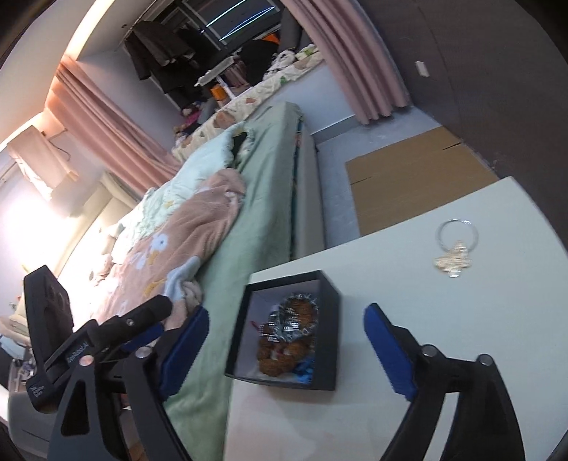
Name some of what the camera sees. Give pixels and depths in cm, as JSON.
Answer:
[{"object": "gold charm", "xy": [454, 250], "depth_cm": 19.7}]

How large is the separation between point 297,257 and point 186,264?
11.37 inches

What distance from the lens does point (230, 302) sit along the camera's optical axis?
370 mm

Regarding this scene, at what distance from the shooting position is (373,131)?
1.371m

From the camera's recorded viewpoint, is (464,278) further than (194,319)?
Yes

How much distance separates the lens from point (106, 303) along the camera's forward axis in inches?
32.77

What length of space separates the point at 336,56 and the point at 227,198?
120.4 centimetres

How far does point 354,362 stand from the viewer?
7.59 inches

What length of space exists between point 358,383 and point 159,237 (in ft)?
1.911

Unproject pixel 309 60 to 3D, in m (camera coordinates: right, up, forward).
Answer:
(0.168, 1.188, 1.225)

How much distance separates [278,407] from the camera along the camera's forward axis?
0.646 feet

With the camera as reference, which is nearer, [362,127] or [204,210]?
[204,210]

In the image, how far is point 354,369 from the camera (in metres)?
0.187

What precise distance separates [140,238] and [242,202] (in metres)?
0.771

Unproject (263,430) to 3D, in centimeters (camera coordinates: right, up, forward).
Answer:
(-2.5, -22.8, 18.1)

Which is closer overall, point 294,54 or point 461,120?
point 461,120

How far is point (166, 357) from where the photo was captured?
0.067m

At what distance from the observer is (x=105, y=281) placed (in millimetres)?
1090
